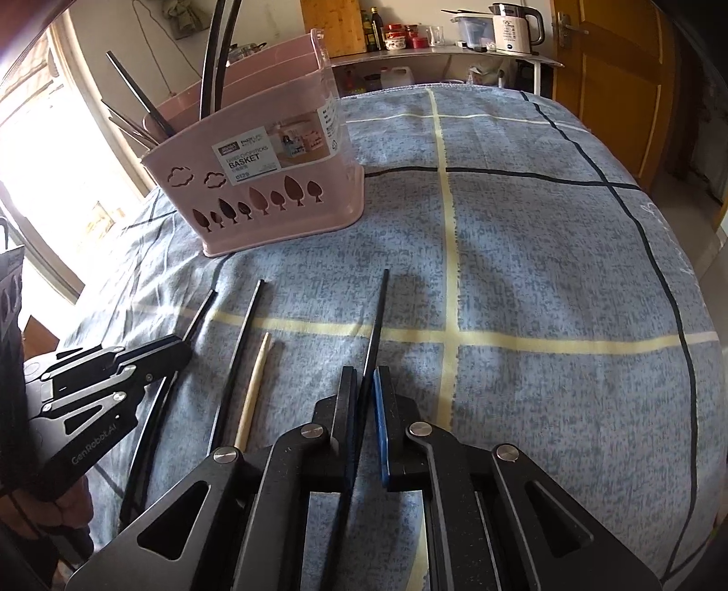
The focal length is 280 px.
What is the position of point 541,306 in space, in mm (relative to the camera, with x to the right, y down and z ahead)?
(94, 0, 125)

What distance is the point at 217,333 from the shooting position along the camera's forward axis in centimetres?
16.5

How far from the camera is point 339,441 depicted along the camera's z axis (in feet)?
0.25

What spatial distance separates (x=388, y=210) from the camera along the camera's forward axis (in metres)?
0.19

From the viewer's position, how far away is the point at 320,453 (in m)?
0.07

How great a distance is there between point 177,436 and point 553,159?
37.5 cm

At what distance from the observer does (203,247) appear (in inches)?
8.89

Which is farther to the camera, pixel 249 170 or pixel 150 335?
pixel 150 335

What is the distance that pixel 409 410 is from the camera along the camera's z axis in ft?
0.30

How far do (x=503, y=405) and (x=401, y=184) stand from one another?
0.17 meters

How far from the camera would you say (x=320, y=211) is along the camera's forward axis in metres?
0.19

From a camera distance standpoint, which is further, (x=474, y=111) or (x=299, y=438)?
(x=474, y=111)

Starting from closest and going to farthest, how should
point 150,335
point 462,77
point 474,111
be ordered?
1. point 150,335
2. point 474,111
3. point 462,77

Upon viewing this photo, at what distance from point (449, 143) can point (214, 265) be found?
244mm

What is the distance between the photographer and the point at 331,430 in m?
0.08

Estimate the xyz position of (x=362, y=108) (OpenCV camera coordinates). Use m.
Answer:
(0.001, -0.296, 0.346)

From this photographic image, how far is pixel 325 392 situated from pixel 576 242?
177 millimetres

